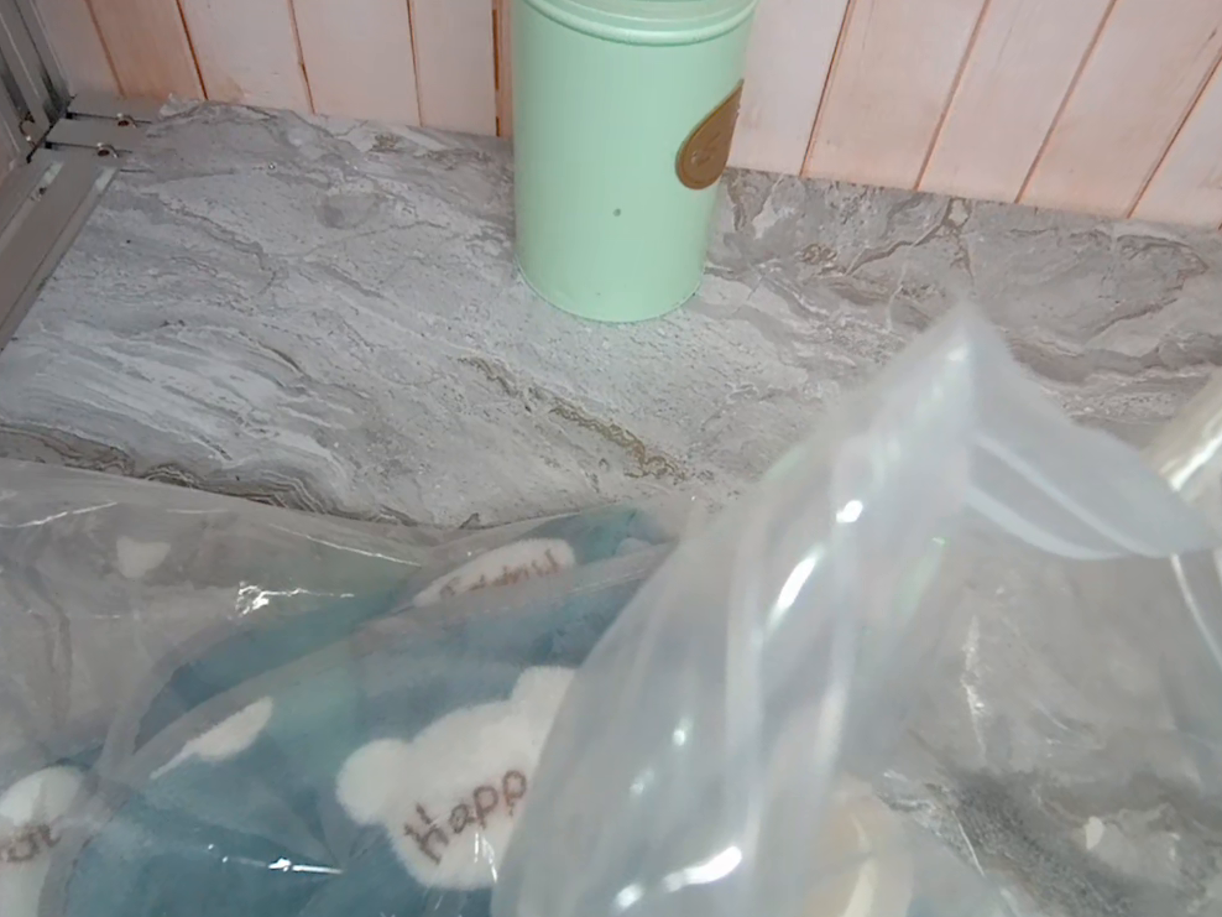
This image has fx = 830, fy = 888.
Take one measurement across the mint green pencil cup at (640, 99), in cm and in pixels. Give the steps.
Physical size ≈ 9.7 cm
Opposite edges: (513, 103), (739, 97)
Apparent size = √((739 - 513)² + (103 - 97)²) = 226 px
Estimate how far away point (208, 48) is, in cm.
48.6
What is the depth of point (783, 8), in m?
0.452
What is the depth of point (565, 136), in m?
0.351
